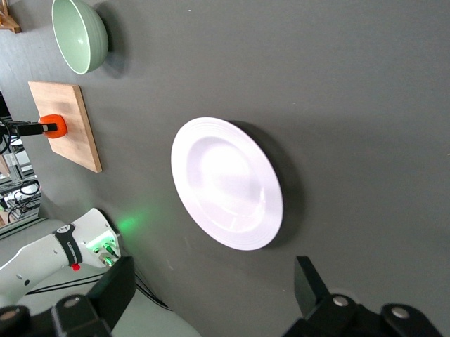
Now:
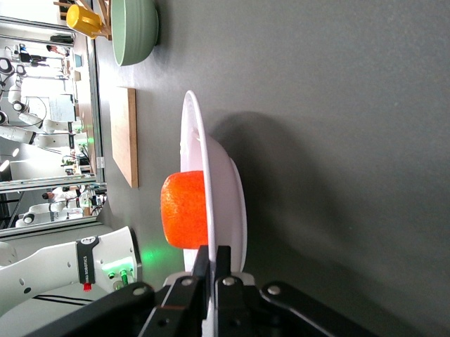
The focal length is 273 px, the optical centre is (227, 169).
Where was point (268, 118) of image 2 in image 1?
[230, 109]
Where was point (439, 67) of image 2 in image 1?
[303, 90]
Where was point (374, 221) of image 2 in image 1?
[290, 150]
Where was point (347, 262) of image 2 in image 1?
[283, 170]
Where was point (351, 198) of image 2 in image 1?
[280, 142]
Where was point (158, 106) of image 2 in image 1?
[120, 101]
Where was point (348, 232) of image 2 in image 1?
[281, 157]
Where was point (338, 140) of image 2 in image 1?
[270, 118]
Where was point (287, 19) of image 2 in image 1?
[233, 58]
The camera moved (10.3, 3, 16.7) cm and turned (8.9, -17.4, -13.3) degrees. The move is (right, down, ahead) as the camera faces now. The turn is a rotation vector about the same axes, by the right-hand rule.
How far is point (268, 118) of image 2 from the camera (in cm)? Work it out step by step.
In image 1: (230, 109)
Lens distortion: small
Corrected for the turn = (230, 109) rotated by (-8.9, 17.4, 13.3) degrees = (324, 162)
Shift in x = 324 - 268 = 56 px
Pixels from centre = 324 - 227 = 97 px
Depth = (focal length × move right - pixels from centre × move ahead) / shift = (273 × 10.3 - 97 × 16.7) / 56 = (2811.9 - 1619.9) / 56 = 1192 / 56 = 21.3 cm
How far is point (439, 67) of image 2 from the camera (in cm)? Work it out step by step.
In image 1: (303, 90)
Lens distortion: small
Corrected for the turn = (303, 90) rotated by (-8.9, 17.4, 13.3) degrees = (414, 158)
Shift in y = 158 - 67 = 91 px
Pixels from centre = 158 - 169 = -11 px
Depth = (focal length × move down - pixels from centre × move ahead) / shift = (273 × 3 - (-11) × 16.7) / 91 = (819 - (-183.7)) / 91 = 1002.7 / 91 = 11.0 cm
